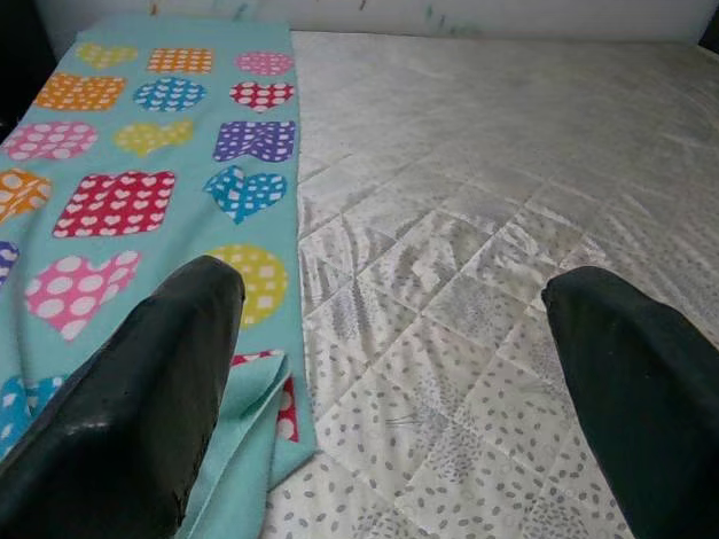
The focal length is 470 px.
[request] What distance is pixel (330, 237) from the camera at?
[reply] Its depth is about 63.7cm.
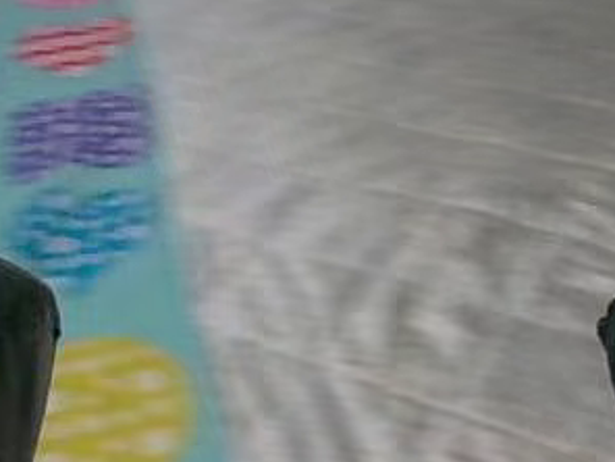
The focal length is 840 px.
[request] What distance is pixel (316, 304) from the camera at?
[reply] Its depth is about 60.4cm.
